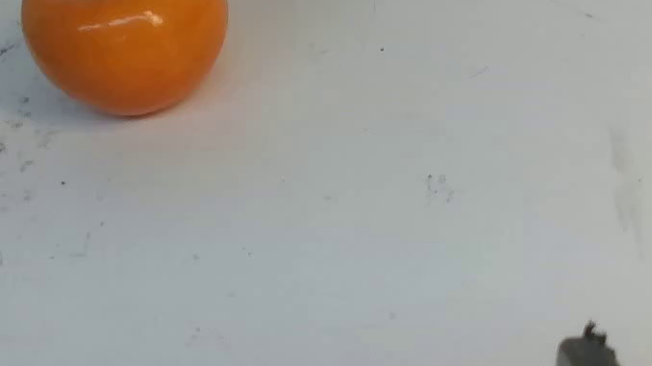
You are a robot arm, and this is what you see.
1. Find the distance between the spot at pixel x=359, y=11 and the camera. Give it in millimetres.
413 mm
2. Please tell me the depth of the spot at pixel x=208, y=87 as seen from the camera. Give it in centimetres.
38.4 cm
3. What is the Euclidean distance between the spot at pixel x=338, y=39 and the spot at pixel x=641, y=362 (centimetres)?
20.6 cm
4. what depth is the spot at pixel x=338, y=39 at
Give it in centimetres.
39.8 cm
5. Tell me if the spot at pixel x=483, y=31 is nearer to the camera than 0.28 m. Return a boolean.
false
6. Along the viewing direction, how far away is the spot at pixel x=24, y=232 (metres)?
0.331 m
